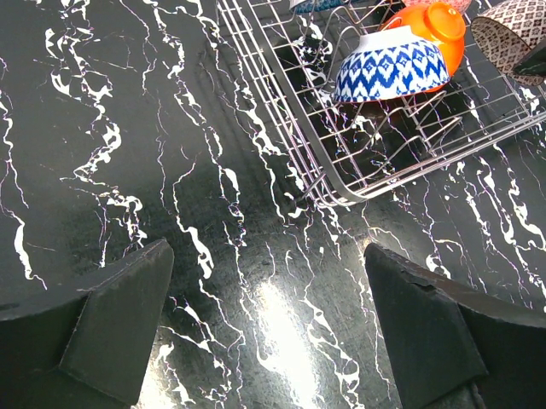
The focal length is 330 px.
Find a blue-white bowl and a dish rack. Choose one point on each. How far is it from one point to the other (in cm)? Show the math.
Blue-white bowl: at (395, 63), depth: about 29.8 cm
Dish rack: at (353, 152), depth: about 40.1 cm
Offset in the image plane: about 6.6 cm
Depth offset = 40.1 - 29.8 = 10.3 cm
Straight-line distance = sqrt(offset in the image plane^2 + depth offset^2) = sqrt(6.6^2 + 10.3^2) = 12.2 cm
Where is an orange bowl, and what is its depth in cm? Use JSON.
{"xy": [437, 21], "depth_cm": 37.3}
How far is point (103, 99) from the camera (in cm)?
33.8
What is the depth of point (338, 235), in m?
0.367
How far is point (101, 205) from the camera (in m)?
0.311
